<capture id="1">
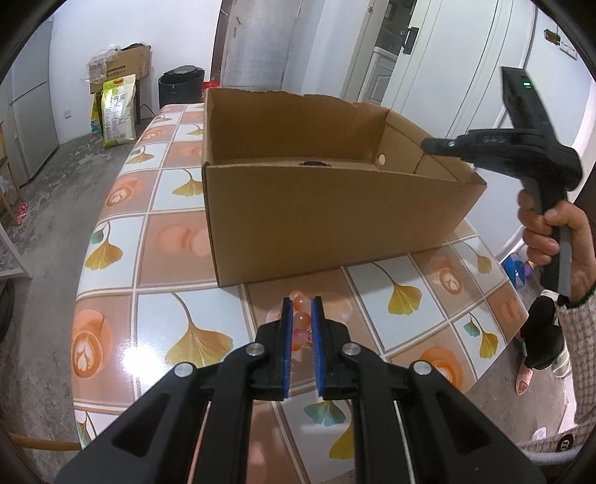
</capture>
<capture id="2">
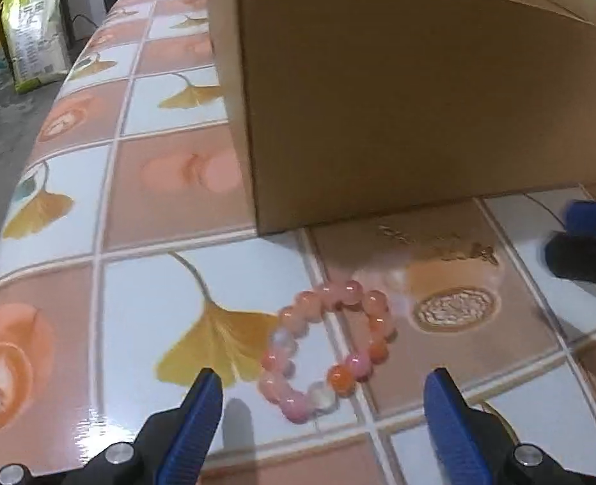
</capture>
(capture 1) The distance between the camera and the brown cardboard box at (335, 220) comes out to 16.2 cm.
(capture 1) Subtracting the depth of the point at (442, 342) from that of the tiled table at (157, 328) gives -4.2 cm.
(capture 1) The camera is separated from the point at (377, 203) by 16.0 cm.
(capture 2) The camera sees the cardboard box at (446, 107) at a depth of 14.7 cm.
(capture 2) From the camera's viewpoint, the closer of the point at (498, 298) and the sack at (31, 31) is the point at (498, 298).
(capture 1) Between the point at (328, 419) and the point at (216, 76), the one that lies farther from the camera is the point at (216, 76).
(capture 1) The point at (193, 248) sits 20.6 cm from the camera.
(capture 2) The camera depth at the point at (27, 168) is 22.1 cm.
